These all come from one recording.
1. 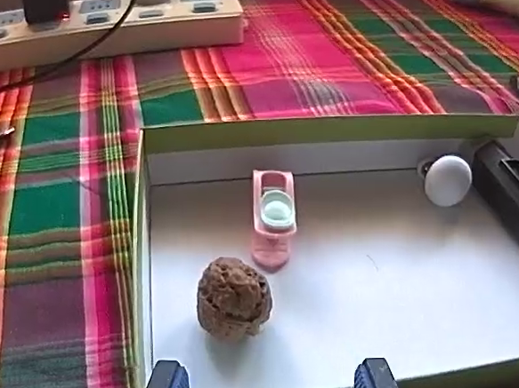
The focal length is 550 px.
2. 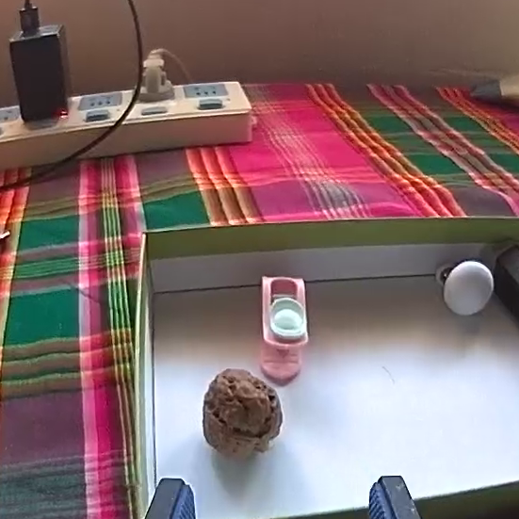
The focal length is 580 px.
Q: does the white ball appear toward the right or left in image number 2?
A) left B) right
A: B
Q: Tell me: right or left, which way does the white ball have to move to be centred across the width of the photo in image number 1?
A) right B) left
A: B
